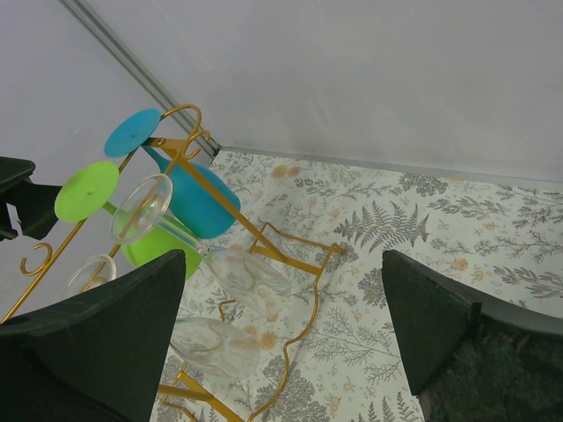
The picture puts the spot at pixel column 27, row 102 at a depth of 25.2 inches.
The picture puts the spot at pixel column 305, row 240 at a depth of 24.4 inches.
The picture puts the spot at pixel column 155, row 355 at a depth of 4.6 inches.
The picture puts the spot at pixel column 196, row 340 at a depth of 13.7 inches.
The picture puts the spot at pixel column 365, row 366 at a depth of 18.1 inches.
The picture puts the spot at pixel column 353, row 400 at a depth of 17.5 inches.
